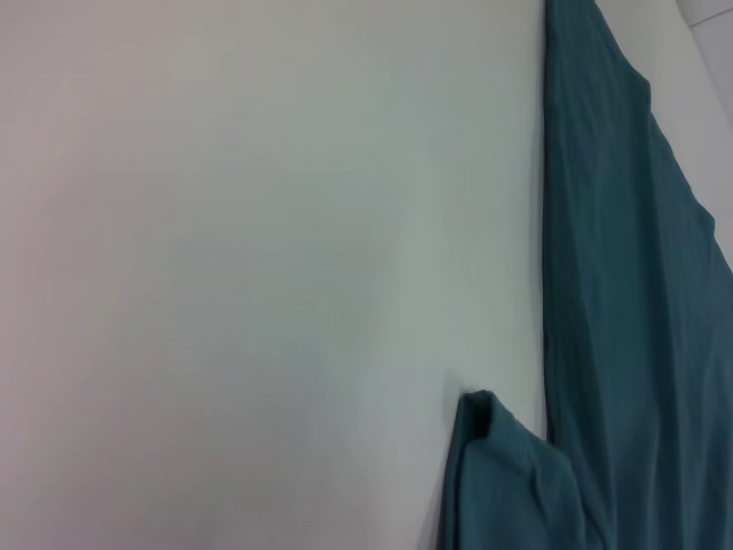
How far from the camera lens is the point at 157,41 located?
0.17 m

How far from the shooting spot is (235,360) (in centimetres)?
16.6

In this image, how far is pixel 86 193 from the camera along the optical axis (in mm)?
145

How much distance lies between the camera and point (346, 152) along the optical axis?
227mm

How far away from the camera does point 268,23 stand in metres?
0.21

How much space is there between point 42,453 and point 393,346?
0.12 m

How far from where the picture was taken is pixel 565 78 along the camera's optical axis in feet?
1.41

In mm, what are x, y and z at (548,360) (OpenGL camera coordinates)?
(85, -36, -317)

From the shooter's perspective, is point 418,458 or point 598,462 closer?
point 418,458

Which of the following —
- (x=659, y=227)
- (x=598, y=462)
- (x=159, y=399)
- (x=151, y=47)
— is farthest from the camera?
(x=659, y=227)

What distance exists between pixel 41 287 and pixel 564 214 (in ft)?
0.92

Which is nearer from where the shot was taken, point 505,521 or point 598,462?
point 505,521

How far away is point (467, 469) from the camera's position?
0.755 ft

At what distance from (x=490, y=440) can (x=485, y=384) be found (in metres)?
0.03

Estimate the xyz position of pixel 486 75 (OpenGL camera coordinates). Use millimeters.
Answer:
(62, 100, -342)

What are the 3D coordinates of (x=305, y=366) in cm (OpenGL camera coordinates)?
(-1.4, -2.3, -18.5)

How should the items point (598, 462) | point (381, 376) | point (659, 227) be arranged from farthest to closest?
point (659, 227), point (598, 462), point (381, 376)

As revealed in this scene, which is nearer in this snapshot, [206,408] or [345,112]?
[206,408]

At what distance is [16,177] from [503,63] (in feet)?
0.94

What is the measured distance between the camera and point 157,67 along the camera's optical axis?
0.17 meters

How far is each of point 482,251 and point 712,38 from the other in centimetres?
94.6

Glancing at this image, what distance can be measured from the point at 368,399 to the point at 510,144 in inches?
7.46

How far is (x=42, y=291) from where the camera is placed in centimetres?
13.2
